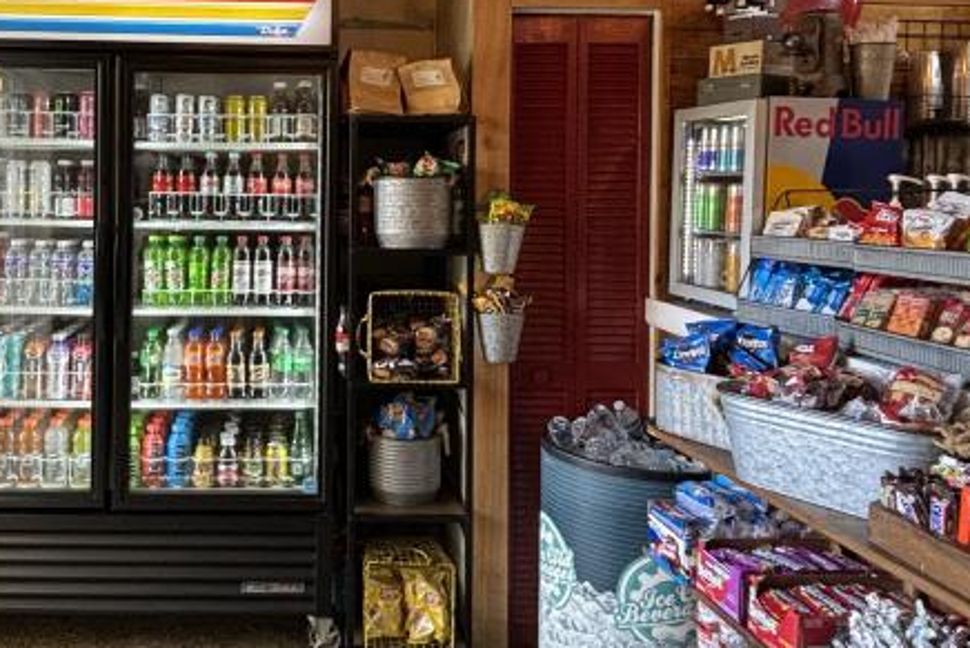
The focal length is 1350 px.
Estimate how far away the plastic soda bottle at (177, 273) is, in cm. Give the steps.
Endpoints: (178, 234), (174, 304)
Actual span ≈ 25.2 cm
Apparent span = √((178 − 174)² + (304 − 234)²) = 70 px
Depth = focal length × actual span / apparent span = 1350 × 25.2 / 70 = 486.0 cm
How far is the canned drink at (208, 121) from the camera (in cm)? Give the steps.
Endpoints: (207, 95), (211, 142)
Actual span ≈ 17.1 cm
Apparent span = √((211 − 207)² + (142 − 95)²) = 47 px
Depth = focal length × actual span / apparent span = 1350 × 17.1 / 47 = 491.2 cm
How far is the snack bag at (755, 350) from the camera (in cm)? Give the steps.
Endpoints: (729, 350), (781, 350)
Actual span ≈ 11.4 cm
Apparent span = 781 − 729 = 52 px
Depth = focal length × actual span / apparent span = 1350 × 11.4 / 52 = 296.0 cm
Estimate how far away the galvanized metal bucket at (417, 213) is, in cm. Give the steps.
Endpoints: (373, 213), (452, 213)
Actual span ≈ 27.1 cm
Apparent span = 452 − 373 = 79 px
Depth = focal length × actual span / apparent span = 1350 × 27.1 / 79 = 463.1 cm
